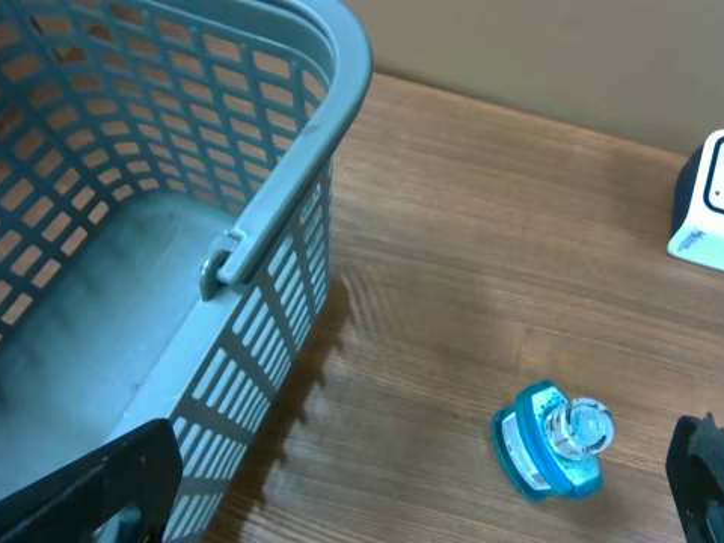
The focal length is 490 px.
> am i left of the mouthwash bottle
(Y/N)
Y
> With 7 cm more along my pointing direction, would I still be short of the mouthwash bottle? (Y/N)
Y
